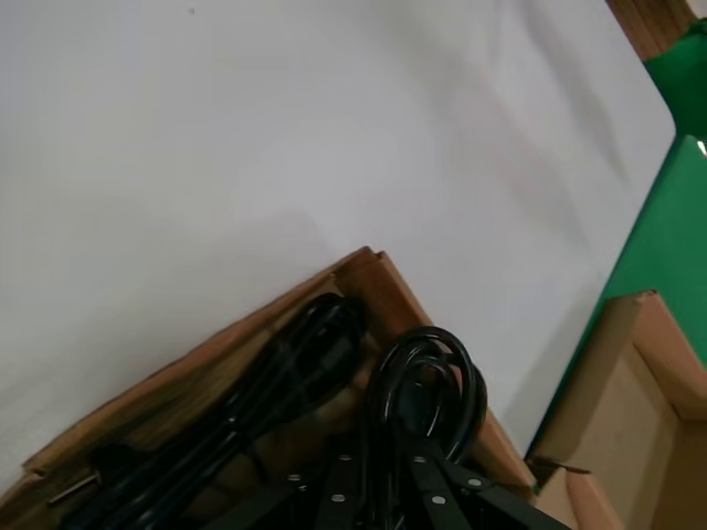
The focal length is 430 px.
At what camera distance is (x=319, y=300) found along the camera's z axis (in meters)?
0.26

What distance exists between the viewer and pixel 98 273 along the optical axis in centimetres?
21.2

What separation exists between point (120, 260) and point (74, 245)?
0.02m

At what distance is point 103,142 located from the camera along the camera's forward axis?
0.23 m

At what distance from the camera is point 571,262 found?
458 millimetres

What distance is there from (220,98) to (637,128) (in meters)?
0.66

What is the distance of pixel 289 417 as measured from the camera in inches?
9.15

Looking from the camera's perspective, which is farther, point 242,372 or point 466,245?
point 466,245

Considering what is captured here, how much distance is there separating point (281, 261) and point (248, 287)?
28 mm

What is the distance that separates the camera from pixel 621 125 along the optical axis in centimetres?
63.0

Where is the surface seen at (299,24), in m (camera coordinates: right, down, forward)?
(-0.043, -0.186, 0.329)

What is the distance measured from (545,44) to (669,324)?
0.38m

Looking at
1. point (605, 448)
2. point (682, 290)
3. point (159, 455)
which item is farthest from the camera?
point (682, 290)

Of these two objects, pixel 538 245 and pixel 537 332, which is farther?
pixel 538 245

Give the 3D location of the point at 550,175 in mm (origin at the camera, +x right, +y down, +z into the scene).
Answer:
(217, -104, 480)

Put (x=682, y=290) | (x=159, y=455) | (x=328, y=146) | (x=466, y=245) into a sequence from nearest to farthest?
(x=159, y=455)
(x=328, y=146)
(x=466, y=245)
(x=682, y=290)

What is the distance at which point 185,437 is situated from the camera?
0.19 meters

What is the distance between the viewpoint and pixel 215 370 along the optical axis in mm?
225

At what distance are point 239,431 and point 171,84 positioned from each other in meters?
0.20

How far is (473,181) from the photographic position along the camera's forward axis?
15.72 inches

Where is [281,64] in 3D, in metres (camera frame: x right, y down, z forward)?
(-0.054, -0.146, 0.309)

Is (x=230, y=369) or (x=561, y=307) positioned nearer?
(x=230, y=369)

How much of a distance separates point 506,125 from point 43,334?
1.435 feet
